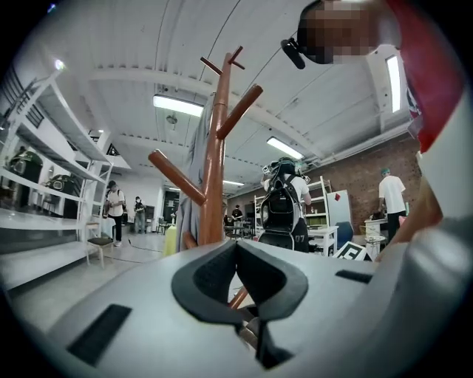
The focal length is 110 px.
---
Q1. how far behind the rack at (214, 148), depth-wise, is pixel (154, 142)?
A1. 2.41m

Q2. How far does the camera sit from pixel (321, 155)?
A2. 2.89m

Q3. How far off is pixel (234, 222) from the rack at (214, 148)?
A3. 5.44m

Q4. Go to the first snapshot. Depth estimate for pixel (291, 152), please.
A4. 2.47m

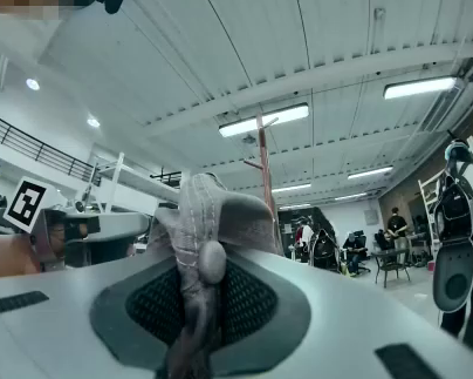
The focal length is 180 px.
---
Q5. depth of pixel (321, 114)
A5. 2.54m

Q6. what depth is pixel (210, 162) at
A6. 4.09m

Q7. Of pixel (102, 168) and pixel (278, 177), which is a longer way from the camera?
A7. Pixel (278, 177)

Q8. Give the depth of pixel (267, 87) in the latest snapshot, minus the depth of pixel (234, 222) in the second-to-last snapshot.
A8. -3.44m

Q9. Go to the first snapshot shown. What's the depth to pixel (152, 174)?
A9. 4.67m

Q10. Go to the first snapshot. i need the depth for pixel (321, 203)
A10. 2.79m

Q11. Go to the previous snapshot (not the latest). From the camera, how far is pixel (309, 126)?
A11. 2.04m

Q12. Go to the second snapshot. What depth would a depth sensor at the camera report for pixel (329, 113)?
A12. 2.51m

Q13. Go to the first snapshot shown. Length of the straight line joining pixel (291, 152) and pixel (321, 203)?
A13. 1.83m

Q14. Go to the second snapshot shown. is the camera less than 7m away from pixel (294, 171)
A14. Yep

